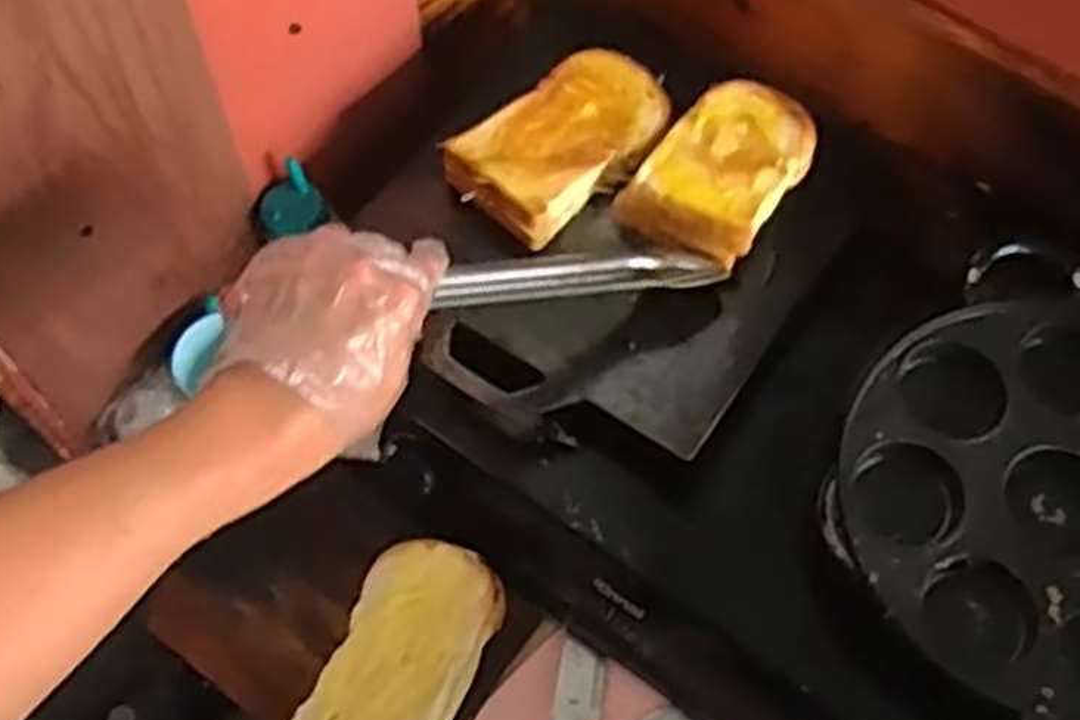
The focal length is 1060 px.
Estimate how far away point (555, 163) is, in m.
0.742
